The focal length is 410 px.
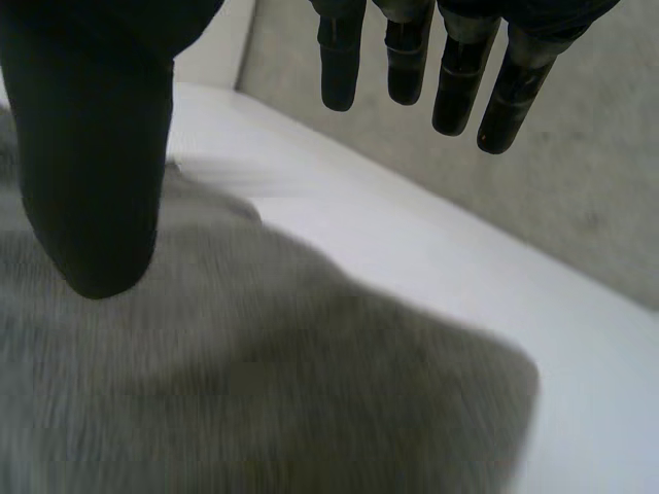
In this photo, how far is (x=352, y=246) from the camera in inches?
16.35

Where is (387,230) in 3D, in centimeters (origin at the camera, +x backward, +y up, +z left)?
(-48.4, 1.6, -7.3)

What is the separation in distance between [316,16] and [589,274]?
2.199ft

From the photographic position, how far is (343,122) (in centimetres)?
79.3

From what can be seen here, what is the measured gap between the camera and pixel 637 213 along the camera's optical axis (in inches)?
20.73

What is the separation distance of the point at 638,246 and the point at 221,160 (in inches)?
21.96

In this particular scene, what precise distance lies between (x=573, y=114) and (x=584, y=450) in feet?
1.446

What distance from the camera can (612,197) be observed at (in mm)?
542

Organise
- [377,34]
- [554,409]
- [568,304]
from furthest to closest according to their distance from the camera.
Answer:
[377,34], [568,304], [554,409]

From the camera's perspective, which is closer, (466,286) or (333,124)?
(466,286)

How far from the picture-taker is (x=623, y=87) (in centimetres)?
51.8

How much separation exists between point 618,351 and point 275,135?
0.578 meters

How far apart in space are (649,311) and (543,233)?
16.3 centimetres

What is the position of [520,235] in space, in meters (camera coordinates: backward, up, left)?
(-0.620, 0.013, -0.298)

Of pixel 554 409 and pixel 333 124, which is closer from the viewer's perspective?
pixel 554 409

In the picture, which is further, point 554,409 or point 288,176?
point 288,176

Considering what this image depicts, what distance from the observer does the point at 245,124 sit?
0.702 meters

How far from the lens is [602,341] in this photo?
1.467ft

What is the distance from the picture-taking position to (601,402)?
362 mm

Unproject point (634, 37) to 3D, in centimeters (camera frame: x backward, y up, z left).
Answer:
(-50.4, 25.9, -38.7)

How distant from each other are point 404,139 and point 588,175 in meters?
0.291

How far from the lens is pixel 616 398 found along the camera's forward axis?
0.374 m

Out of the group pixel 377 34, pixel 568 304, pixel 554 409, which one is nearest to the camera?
pixel 554 409
